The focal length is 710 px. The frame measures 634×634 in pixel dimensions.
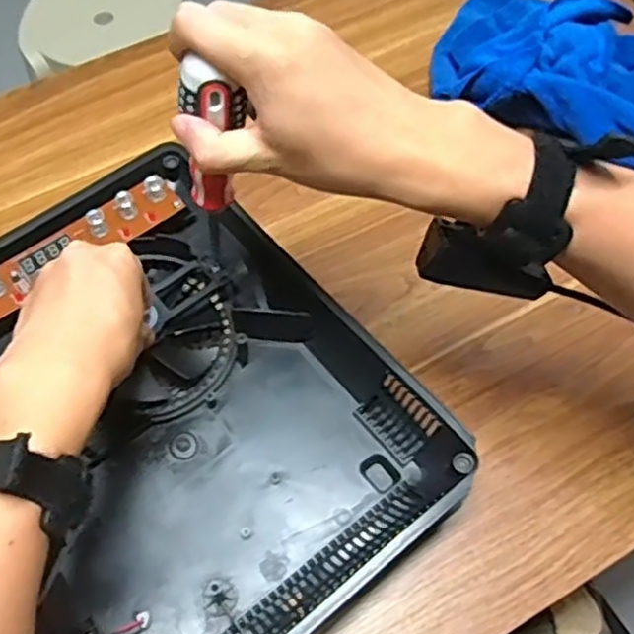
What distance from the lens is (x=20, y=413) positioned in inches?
12.21

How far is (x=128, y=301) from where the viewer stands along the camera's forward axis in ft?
1.250

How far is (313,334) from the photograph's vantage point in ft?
1.690

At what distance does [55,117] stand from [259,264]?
27.5 cm

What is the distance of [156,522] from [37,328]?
16.2cm

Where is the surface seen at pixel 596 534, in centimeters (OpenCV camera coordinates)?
(18.1, 14.3, 47.8)

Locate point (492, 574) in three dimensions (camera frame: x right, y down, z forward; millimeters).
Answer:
(111, 164, 460)

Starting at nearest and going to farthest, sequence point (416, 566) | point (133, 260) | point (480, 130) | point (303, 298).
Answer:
point (480, 130)
point (133, 260)
point (416, 566)
point (303, 298)

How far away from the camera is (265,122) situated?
34.3 cm

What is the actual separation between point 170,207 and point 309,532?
0.252 m

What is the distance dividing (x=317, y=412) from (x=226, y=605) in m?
0.137

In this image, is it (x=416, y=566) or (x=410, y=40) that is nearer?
(x=416, y=566)

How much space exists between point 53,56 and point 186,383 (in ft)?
2.757

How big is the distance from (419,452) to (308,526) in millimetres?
87

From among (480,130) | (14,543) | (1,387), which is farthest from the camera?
(480,130)

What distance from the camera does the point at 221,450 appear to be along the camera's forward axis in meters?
0.470

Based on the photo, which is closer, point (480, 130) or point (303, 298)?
point (480, 130)

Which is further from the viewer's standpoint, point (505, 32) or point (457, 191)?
point (505, 32)

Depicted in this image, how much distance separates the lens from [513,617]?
44.8 cm

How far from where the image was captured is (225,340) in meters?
0.509

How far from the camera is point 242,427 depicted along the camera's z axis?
47.8 cm

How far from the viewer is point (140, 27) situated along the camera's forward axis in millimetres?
1147

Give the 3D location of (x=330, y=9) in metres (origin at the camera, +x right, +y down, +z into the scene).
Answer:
(0.013, -0.311, 0.725)
